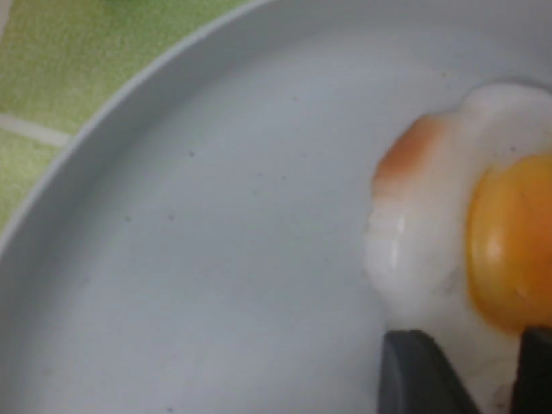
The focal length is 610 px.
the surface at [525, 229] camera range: 127 millimeters
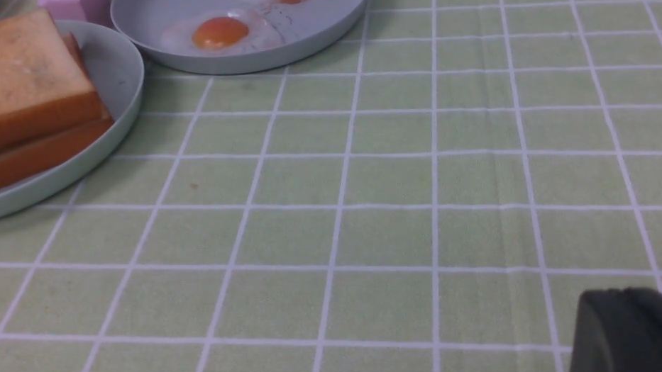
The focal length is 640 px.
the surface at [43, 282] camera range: 313 millimeters
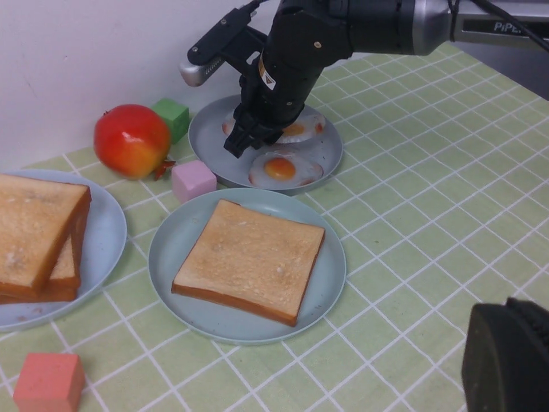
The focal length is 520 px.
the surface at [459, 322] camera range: 485 millimeters
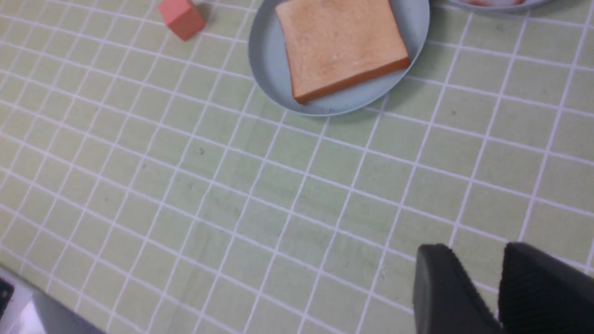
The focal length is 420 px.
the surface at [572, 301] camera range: 83 millimeters
